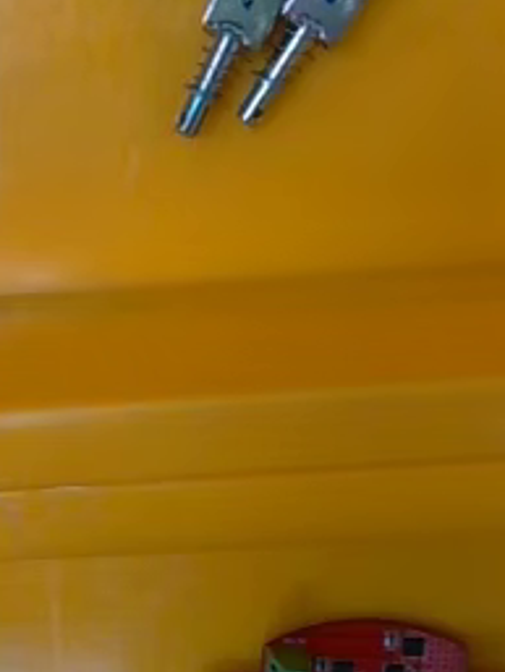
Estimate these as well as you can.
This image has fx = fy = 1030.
Please report the distance between the lens and point [142, 249].
About 0.236 m
please estimate depth for point [113, 6]
About 0.220 m
What's the depth of point [493, 498] in this frame?
About 0.191 m
Which is closest to the camera between point [430, 380] and point [100, 631]?
Point [430, 380]
Can you see whether point [320, 205] or point [480, 655] is farther from the camera?
Point [480, 655]
Give the 3D distance separating point [142, 249] and point [493, 498].
About 0.095 m
Now find how far point [320, 205] is from point [430, 380].
About 0.066 m
